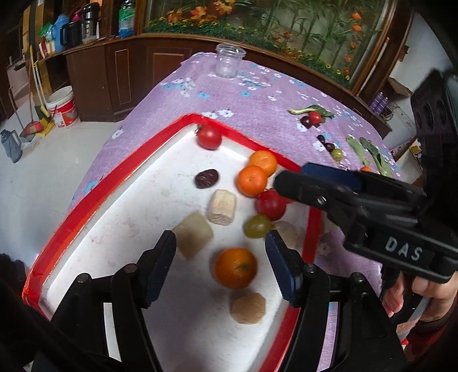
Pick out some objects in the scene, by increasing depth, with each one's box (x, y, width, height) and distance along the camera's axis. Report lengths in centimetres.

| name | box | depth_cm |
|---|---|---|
| beige root vegetable chunk | [230, 293, 36, 31] | 11.2 |
| beige root vegetable chunk | [207, 189, 29, 36] | 15.4 |
| beige root vegetable chunk | [274, 221, 25, 28] | 15.7 |
| green grape | [243, 214, 30, 25] | 15.8 |
| dark red date | [194, 169, 25, 20] | 18.1 |
| red and white tray | [23, 114, 297, 258] | 19.2 |
| red cherry tomato | [197, 125, 25, 25] | 21.2 |
| green grape | [331, 149, 13, 12] | 28.3 |
| red cherry tomato | [309, 111, 12, 14] | 34.3 |
| clear glass jar | [216, 43, 30, 35] | 34.6 |
| green leafy vegetable | [346, 135, 24, 32] | 34.8 |
| green leafy vegetable | [289, 105, 45, 12] | 40.2 |

